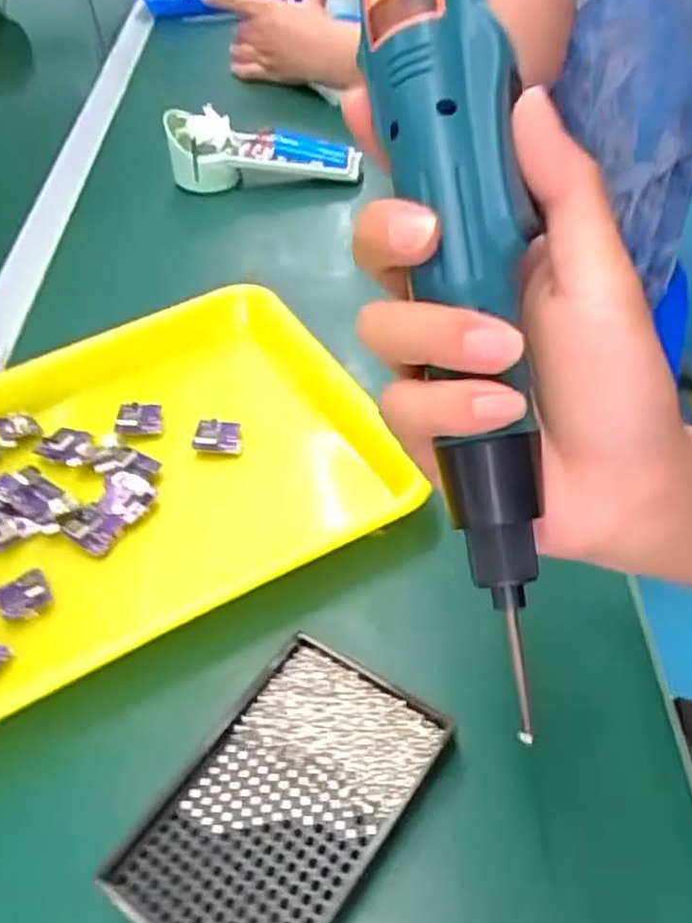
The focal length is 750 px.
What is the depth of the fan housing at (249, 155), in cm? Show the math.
Opposite edges: (170, 165), (359, 152)
Actual size ≈ 17.3 cm
Apparent size = √((359 − 170)² + (165 − 152)²) = 189 px
Distance = focal length × actual size / apparent size = 750 × 17.3 / 189 = 68.7 cm
